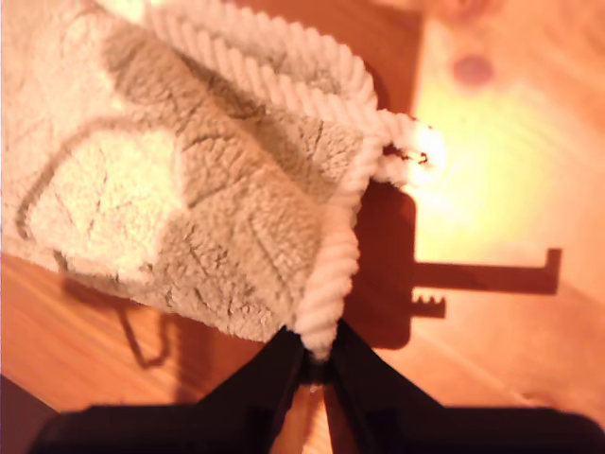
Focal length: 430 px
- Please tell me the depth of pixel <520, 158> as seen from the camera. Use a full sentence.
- In this image, the depth of pixel <520, 158> is roughly 15.0 centimetres.
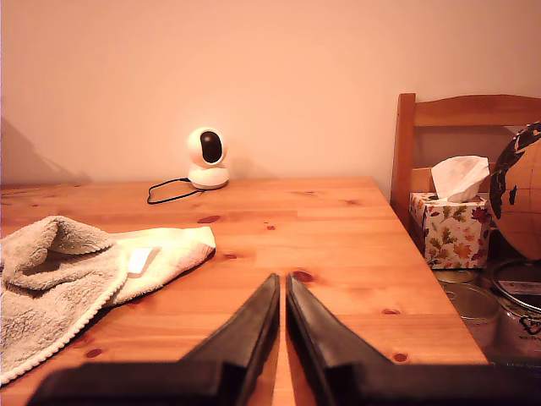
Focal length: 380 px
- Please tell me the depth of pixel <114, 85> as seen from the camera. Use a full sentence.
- In this image, the depth of pixel <114, 85> is roughly 77.3 centimetres.
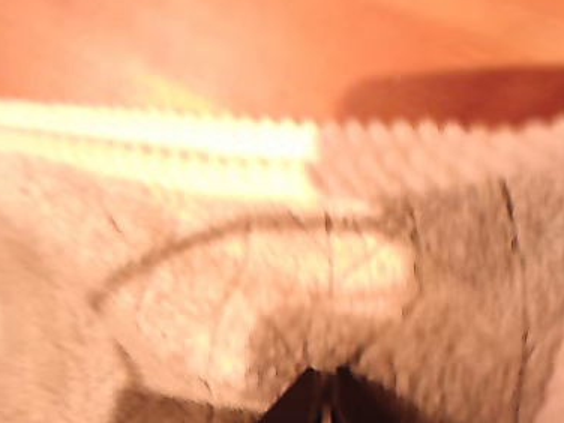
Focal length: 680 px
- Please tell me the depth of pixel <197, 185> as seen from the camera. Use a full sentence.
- In this image, the depth of pixel <197, 185> is roughly 17.7 centimetres.
